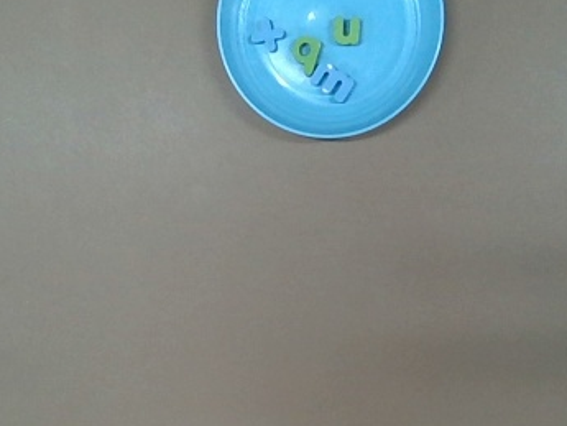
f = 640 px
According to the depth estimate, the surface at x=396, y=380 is 24.4 in from the camera.
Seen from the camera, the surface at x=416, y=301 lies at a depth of 24.1 in.
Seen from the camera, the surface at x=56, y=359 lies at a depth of 25.4 in.
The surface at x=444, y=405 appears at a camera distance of 24.3 in.
